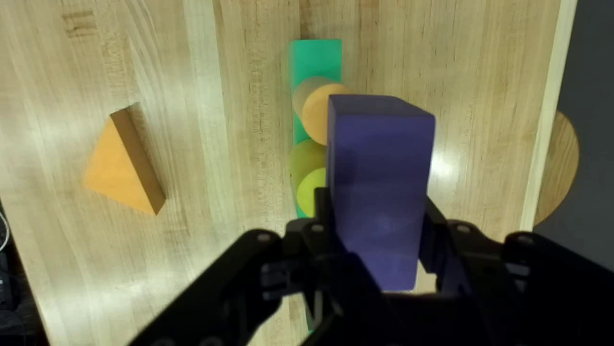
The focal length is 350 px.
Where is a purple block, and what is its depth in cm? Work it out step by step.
Location: (383, 159)
Edge pixels: (330, 192), (426, 195)
Span in pixels = sqrt((426 - 330)^2 + (195 - 192)^2) = 96 px
Real span: about 3.9 cm
Distance = focal length * real span / span in pixels = 350 * 3.9 / 96 = 14.2 cm
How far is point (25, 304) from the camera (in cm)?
138.0
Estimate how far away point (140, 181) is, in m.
0.332
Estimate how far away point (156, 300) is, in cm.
41.9
